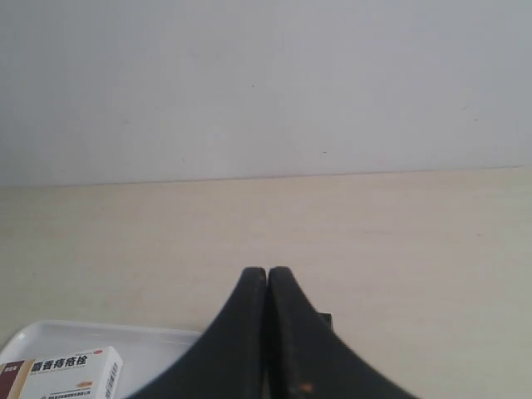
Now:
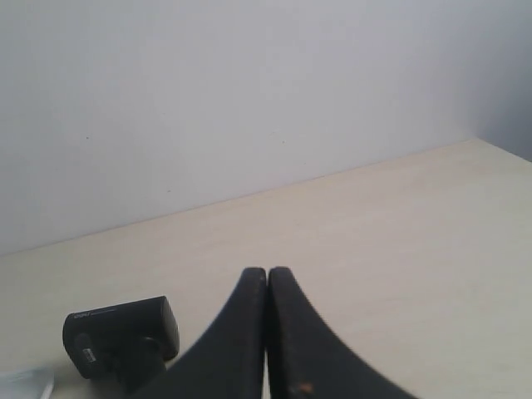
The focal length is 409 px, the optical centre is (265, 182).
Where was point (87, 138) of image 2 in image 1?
[253, 83]
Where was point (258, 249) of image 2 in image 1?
[423, 247]
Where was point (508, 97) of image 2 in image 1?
out of view
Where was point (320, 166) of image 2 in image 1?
[513, 150]
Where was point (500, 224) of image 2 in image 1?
out of view
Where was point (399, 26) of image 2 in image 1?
out of view
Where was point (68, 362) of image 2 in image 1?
hidden
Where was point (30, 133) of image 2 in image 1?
[199, 70]
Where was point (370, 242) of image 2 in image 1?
out of view
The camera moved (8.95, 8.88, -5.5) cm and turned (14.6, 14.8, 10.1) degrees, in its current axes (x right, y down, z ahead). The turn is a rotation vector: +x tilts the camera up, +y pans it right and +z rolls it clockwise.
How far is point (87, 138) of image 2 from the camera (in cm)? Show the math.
Match in image 1: (253, 83)
Lens distortion: small
Without the rotation = (253, 83) rotated by (-14.6, -14.8, -10.1) degrees = (137, 200)
Parallax in y = 200 − 138 = 62 px
Pixels from centre = 200 − 182 = 18 px
Depth = (focal length × move down − pixels from centre × move ahead) ÷ parallax = (409 × 8.88 − 18 × (-5.5)) ÷ 62 = (3631.92 − (-99)) ÷ 62 = 3730.92 ÷ 62 = 60.2 cm
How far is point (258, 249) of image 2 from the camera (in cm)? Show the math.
Match in image 1: (423, 247)
Lens distortion: small
Without the rotation = (423, 247) rotated by (-14.6, -14.8, -10.1) degrees = (335, 332)
Parallax in y = 332 − 249 = 83 px
Pixels from centre = 332 − 182 = 150 px
Depth = (focal length × move down − pixels from centre × move ahead) ÷ parallax = (409 × 8.88 − 150 × (-5.5)) ÷ 83 = (3631.92 − (-825)) ÷ 83 = 4456.92 ÷ 83 = 53.7 cm
